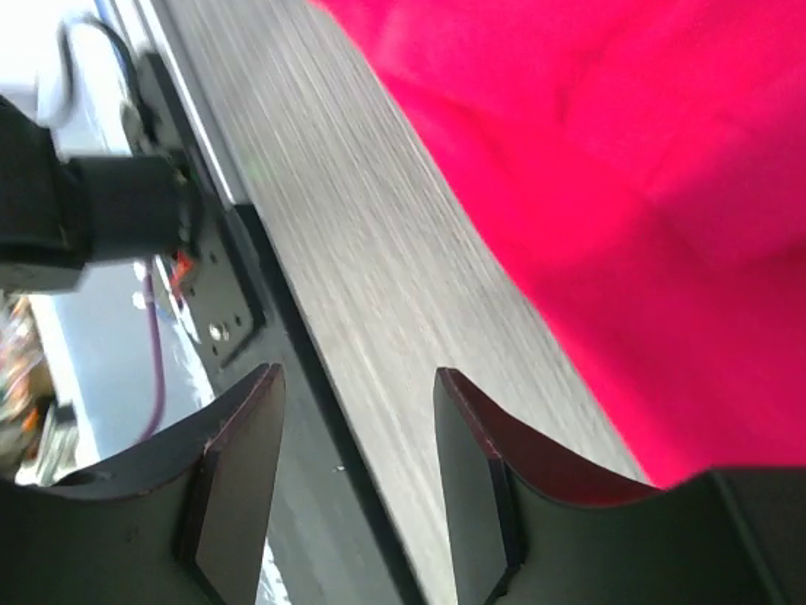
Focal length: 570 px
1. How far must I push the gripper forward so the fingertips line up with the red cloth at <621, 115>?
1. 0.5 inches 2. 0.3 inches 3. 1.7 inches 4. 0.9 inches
3
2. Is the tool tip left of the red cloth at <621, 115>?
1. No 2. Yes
2
